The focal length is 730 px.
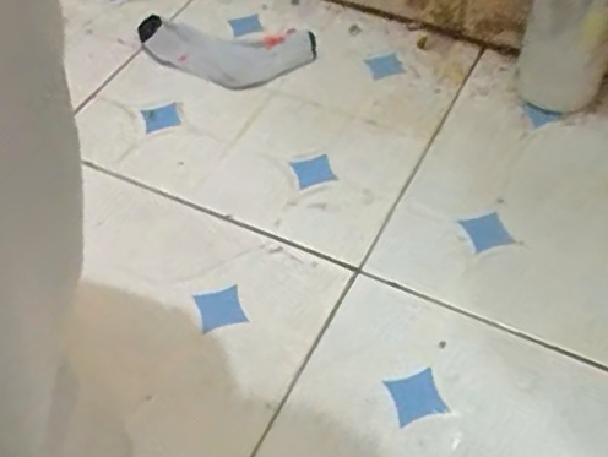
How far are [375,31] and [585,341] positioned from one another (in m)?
0.370

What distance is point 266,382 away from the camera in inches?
19.16

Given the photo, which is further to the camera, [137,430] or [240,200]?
[240,200]

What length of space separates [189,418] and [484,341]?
0.670 ft

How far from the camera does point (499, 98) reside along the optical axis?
0.661 meters

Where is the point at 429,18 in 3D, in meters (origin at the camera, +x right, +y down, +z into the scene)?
(0.120, -0.200, 0.696)

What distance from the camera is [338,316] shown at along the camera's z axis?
1.701ft

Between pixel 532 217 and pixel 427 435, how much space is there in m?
0.203

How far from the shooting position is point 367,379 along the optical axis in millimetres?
480

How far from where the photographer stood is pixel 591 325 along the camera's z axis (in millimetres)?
501

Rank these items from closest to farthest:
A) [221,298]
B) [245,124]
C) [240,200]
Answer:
1. [221,298]
2. [240,200]
3. [245,124]

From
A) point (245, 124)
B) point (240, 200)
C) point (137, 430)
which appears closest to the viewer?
point (137, 430)

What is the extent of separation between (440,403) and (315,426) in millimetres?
82

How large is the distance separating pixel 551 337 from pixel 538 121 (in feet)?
0.675

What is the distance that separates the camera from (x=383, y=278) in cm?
53.4

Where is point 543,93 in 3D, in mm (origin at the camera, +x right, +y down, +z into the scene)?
(218, -123, 664)

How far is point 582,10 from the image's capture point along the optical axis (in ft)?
1.869

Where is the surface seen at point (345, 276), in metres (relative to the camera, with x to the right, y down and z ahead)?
(0.030, 0.035, 0.540)

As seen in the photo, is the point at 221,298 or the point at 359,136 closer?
the point at 221,298

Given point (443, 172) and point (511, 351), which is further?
point (443, 172)

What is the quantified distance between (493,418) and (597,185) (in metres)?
0.231

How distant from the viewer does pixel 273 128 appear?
638mm

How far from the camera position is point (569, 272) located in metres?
0.532
